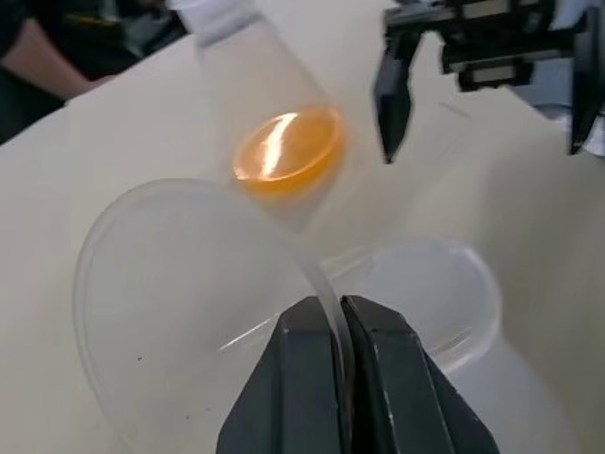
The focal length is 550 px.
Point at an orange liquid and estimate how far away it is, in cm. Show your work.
Position in the image: (298, 146)
Endpoints: (234, 167), (344, 137)
Span in the image = √((344 − 234)² + (167 − 137)²) = 114 px
Actual span ≈ 9.0 cm
Distance from the camera = focal length × actual span / span in the image = 550 × 9.0 / 114 = 43.4 cm
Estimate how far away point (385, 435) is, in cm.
6.3
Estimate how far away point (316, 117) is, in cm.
43.4
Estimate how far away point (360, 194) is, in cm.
38.6
